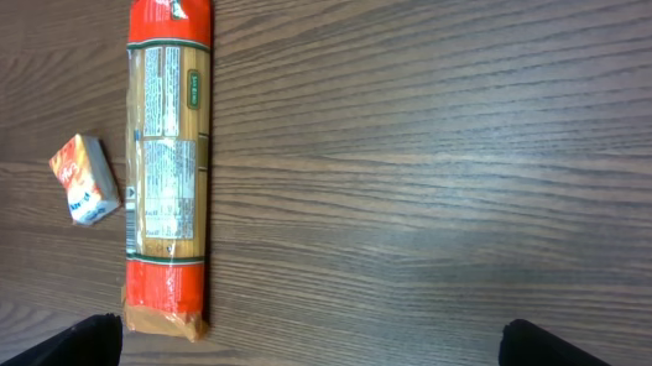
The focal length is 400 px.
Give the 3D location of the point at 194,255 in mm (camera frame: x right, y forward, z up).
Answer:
(-108, 325, -60)

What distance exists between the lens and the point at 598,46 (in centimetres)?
25.4

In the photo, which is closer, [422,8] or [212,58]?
[422,8]

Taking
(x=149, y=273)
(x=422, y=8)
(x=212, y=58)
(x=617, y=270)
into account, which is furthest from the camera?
(x=212, y=58)

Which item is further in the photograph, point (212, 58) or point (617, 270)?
point (212, 58)

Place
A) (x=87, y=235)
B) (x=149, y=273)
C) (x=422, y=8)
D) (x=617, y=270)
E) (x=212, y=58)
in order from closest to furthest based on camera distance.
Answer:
1. (x=617, y=270)
2. (x=422, y=8)
3. (x=149, y=273)
4. (x=212, y=58)
5. (x=87, y=235)

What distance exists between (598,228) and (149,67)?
346 mm

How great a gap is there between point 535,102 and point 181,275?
0.940ft

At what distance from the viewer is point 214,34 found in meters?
0.36

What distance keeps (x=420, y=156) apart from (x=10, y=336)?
49.3 cm

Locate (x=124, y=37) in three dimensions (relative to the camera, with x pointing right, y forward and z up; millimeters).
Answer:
(-203, 397, 146)

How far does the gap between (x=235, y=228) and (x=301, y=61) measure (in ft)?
0.49

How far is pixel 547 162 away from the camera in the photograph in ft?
0.85

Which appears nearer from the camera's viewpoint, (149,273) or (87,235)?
(149,273)

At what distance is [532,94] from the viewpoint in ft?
0.87

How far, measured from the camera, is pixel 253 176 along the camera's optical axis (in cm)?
33.6

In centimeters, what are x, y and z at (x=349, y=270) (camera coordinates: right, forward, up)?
(1.7, 30.2, -6.6)

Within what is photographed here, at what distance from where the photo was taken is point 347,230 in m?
0.30

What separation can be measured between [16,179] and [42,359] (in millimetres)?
488

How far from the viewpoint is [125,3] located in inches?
15.68

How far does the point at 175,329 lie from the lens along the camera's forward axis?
1.051 feet

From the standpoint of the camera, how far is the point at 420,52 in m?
0.29

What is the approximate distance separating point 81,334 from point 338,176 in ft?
0.79
